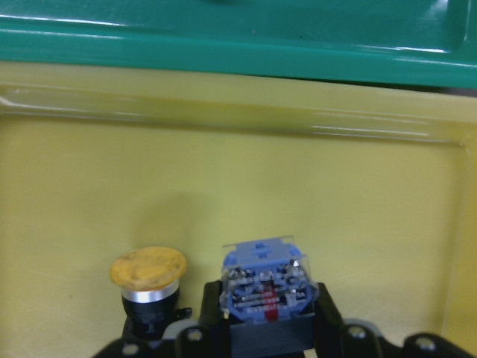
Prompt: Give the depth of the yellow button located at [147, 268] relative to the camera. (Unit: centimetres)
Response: 17.9 centimetres

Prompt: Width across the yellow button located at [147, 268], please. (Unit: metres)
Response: 0.038 metres

